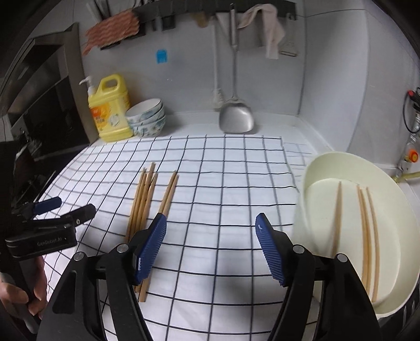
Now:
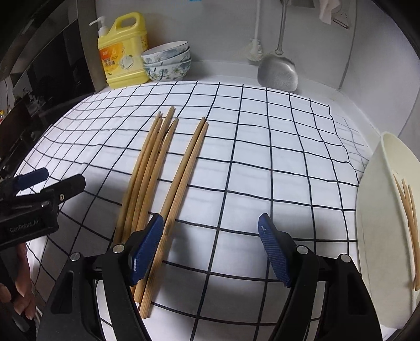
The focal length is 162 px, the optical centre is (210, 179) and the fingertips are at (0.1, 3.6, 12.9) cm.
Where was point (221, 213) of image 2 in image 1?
[186, 237]
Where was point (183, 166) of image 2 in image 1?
[161, 209]
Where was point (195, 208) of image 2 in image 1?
[171, 235]
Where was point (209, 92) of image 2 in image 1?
[180, 146]
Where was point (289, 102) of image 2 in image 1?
[243, 144]
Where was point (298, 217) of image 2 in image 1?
[239, 235]
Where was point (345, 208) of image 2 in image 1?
[283, 224]
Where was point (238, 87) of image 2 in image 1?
[202, 138]
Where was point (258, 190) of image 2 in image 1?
[210, 220]
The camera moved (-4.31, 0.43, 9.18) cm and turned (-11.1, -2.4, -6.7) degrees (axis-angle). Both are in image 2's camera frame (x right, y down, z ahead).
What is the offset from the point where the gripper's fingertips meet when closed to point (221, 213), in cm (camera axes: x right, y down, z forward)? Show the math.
Match in image 1: (186, 237)
Lens distortion: too large to triangulate
Depth ~ 14.3 cm
Right of the camera = (x - centre x) * depth / focal length = (221 - 210) * 14.3 / 162 = 1.0 cm
Down from the camera = (y - centre y) * depth / focal length = (213 - 179) * 14.3 / 162 = 3.0 cm
Offset = (right, down, depth) - fingertips = (1.0, 3.0, 14.3) - (0.1, 3.6, 12.9) = (0.9, -0.6, 1.4) cm
Between the fingers? maybe
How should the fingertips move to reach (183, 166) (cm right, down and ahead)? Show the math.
Match in image 1: (161, 209)
Lens distortion: too large to triangulate
Depth ~ 17.3 cm
Right of the camera = (x - centre x) * depth / focal length = (183 - 210) * 17.3 / 162 = -2.9 cm
Down from the camera = (y - centre y) * depth / focal length = (166 - 179) * 17.3 / 162 = -1.4 cm
Offset = (right, down, depth) - fingertips = (-2.9, -1.4, 17.3) - (0.1, 3.6, 12.9) = (-3.0, -5.0, 4.4) cm
Between the fingers? no
